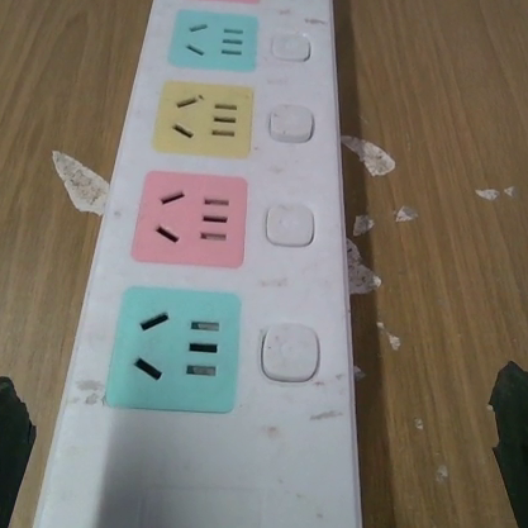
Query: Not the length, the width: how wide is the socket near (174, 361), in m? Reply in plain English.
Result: A gripper closing on the socket near (174, 361) needs an opening of about 0.033 meters.
